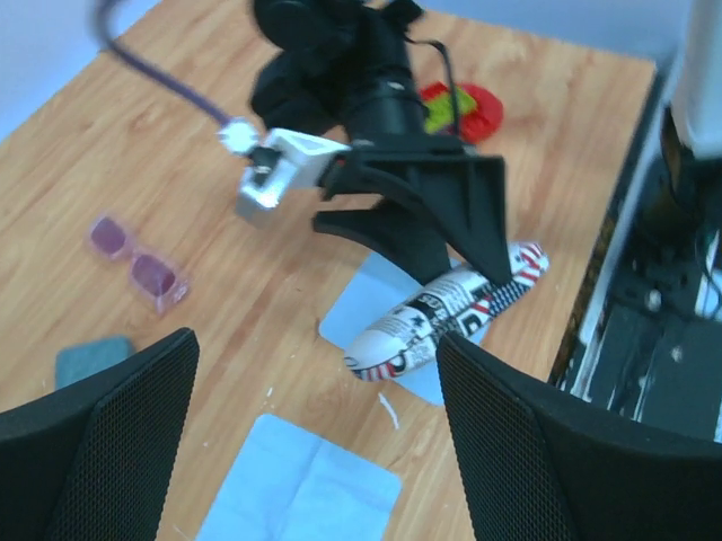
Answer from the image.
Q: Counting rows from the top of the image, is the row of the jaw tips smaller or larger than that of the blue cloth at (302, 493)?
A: Smaller
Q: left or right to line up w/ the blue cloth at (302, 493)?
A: Left
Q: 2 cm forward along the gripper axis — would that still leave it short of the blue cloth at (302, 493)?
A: Yes
